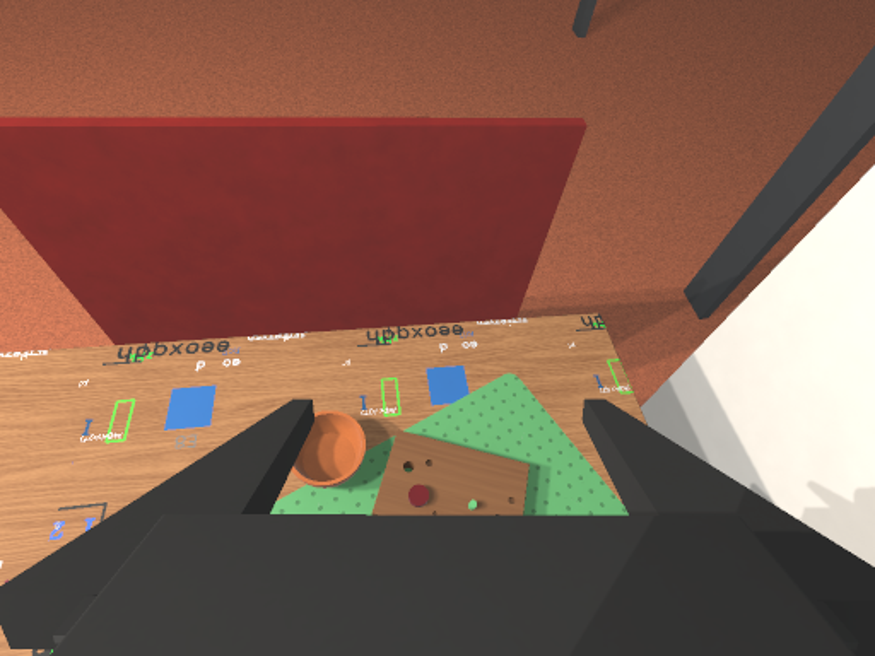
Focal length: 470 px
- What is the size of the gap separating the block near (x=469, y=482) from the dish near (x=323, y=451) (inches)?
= 0.9
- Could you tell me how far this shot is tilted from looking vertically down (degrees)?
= 36
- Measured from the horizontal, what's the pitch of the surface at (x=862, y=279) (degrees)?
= 90
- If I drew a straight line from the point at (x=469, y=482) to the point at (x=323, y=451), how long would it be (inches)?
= 6.0
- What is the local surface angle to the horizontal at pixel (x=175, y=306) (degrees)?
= 90
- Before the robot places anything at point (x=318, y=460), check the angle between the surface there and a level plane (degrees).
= 0
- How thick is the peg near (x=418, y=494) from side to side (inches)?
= 0.8
